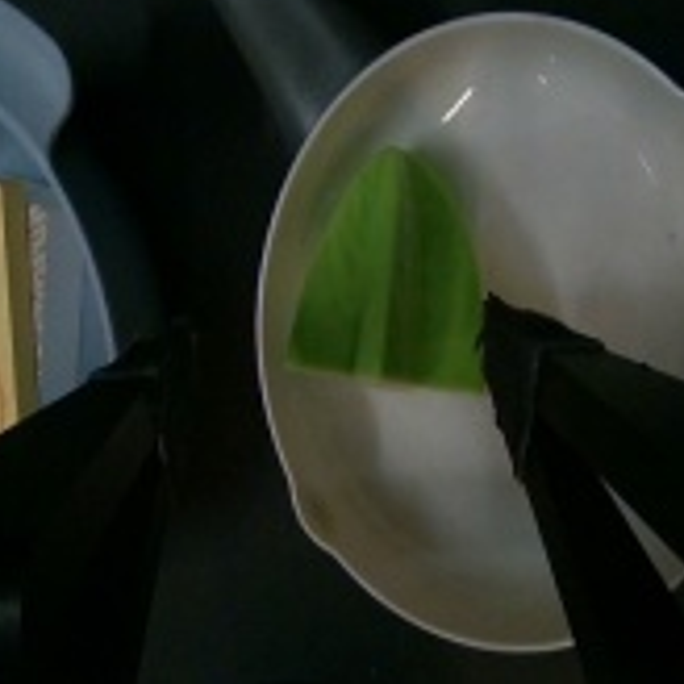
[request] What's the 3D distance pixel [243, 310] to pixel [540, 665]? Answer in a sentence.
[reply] A string stretched from pixel [243, 310] to pixel [540, 665] would measure 116 millimetres.
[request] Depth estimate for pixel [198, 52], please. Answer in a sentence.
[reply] The camera's distance to pixel [198, 52] comes out to 190 millimetres.
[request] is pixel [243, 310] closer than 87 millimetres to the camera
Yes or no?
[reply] No.
